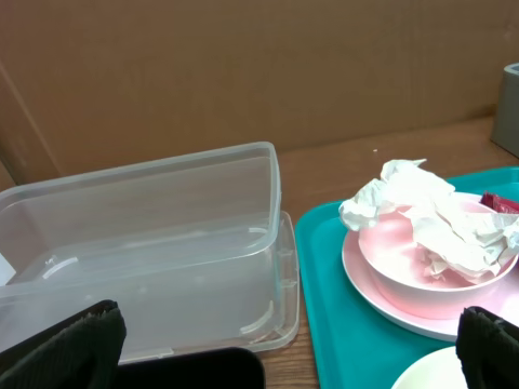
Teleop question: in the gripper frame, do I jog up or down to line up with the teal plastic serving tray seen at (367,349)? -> down
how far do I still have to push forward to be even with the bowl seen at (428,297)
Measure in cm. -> 11.4 cm
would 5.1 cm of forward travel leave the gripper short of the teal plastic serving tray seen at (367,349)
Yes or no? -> yes
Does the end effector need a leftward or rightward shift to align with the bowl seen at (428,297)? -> right
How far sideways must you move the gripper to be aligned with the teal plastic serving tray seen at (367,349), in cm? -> 5.7 cm to the right
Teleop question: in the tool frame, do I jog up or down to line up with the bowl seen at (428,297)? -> down
